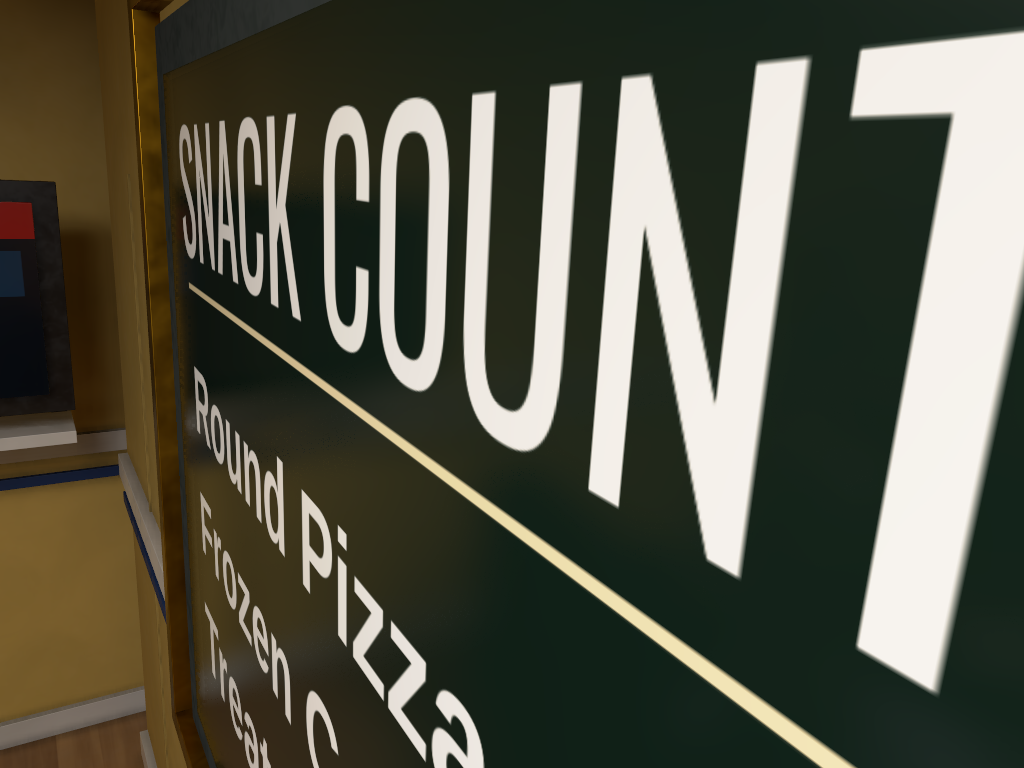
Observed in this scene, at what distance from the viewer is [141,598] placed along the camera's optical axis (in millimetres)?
2537

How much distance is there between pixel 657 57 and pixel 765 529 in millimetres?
152

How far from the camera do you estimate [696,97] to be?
24.6cm

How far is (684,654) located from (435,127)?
0.876ft

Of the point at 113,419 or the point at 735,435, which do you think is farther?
the point at 113,419

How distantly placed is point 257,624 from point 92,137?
85.78 inches

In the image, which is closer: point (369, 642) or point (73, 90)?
point (369, 642)

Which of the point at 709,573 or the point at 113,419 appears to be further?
the point at 113,419

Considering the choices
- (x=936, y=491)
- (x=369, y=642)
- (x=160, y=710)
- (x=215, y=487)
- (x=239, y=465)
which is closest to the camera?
(x=936, y=491)

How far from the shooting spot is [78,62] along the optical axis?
2411mm

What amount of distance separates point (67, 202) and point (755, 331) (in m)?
2.723

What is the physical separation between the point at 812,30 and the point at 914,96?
3.7 cm

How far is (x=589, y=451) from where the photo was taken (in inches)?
12.20

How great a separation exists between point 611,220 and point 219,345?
26.94 inches

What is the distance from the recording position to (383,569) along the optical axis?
51.0 cm

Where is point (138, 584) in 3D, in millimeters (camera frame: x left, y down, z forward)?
(1193, 640, 2580)

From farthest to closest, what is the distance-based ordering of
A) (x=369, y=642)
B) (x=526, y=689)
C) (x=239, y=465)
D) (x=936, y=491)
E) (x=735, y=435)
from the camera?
(x=239, y=465) > (x=369, y=642) > (x=526, y=689) > (x=735, y=435) > (x=936, y=491)

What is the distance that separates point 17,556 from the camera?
2.653m

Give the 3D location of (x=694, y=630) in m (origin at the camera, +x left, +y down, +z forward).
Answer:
(-0.061, 0.082, 0.268)

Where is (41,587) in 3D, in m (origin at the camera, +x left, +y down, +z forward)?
(1.581, 0.684, 2.714)

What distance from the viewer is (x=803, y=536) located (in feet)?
0.743

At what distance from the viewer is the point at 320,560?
24.58 inches

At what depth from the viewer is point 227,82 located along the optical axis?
0.741 meters
